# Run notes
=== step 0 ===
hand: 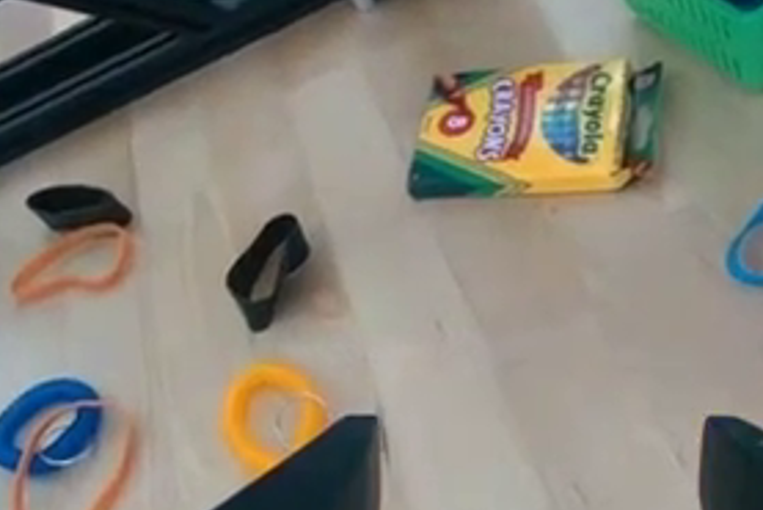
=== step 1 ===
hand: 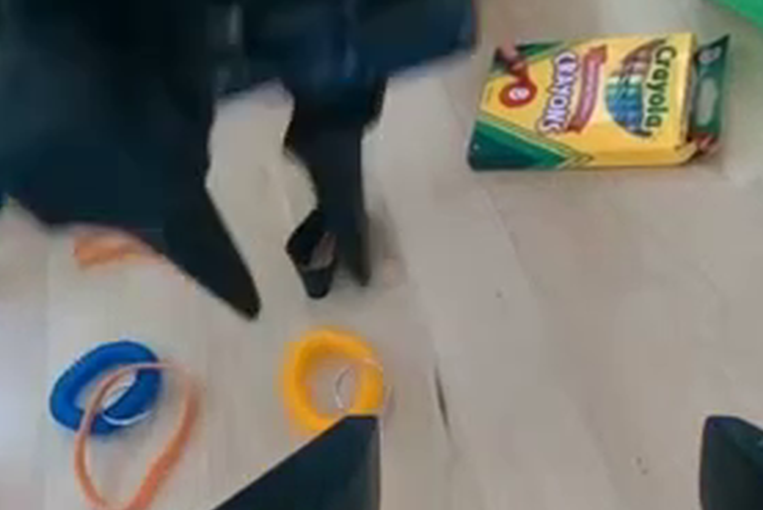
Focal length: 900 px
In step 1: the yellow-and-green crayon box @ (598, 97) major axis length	110 mm.
